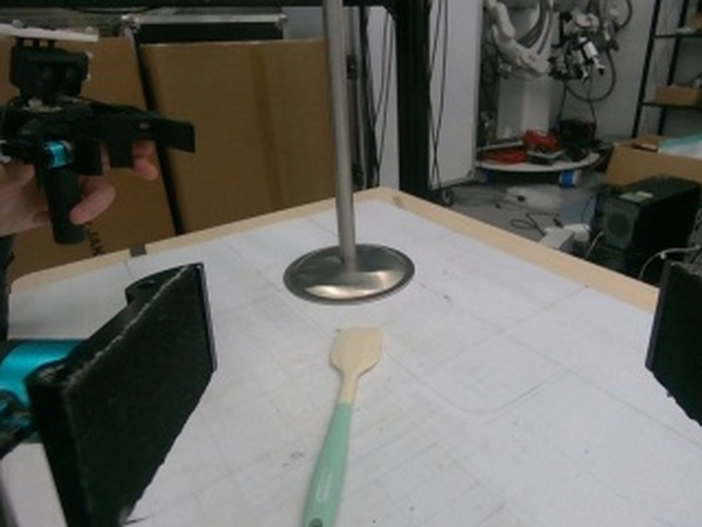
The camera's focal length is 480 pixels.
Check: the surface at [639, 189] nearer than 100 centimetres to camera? No
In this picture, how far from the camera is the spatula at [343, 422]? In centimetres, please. 33.1 centimetres
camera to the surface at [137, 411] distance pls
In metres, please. 0.071 metres
